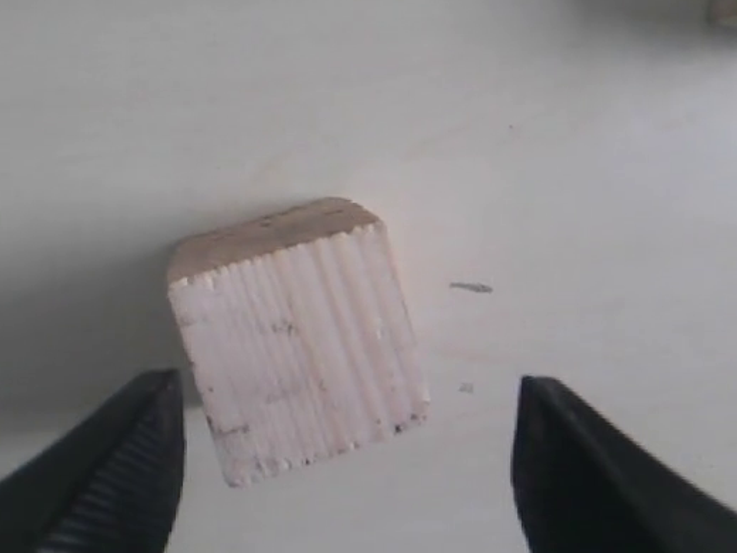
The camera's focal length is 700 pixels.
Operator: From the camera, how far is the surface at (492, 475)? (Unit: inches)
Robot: 9.1 inches
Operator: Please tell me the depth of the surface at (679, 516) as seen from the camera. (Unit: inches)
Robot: 3.1 inches
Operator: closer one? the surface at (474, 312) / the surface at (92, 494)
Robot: the surface at (92, 494)
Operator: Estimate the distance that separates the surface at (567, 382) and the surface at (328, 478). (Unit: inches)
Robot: 3.2 inches
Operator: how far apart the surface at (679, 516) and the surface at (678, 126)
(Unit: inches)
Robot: 6.7 inches
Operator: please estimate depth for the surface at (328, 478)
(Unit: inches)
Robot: 8.6 inches
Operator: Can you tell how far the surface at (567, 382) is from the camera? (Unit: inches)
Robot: 9.0 inches
